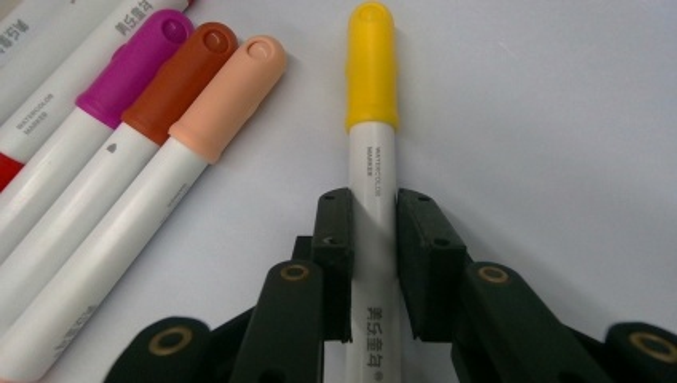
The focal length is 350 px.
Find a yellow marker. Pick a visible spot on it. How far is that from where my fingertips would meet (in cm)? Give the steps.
Where the fingertips would meet: pixel (365, 218), depth ~ 11.2 cm
Yellow marker: pixel (374, 347), depth ~ 8.4 cm
Forward = object depth - fingertip depth = 8.4 - 11.2 = -2.8 cm
Right of the fingertips ~ 0.0 cm
Down from the fingertips ~ 2.9 cm
Straight-line distance = sqrt(forward**2 + right**2 + down**2) = sqrt((-2.8)**2 + 0.0**2 + 2.9**2) = 4.0 cm
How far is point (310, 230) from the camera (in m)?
0.112
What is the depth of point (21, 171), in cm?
10.8
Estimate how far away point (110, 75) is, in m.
0.112
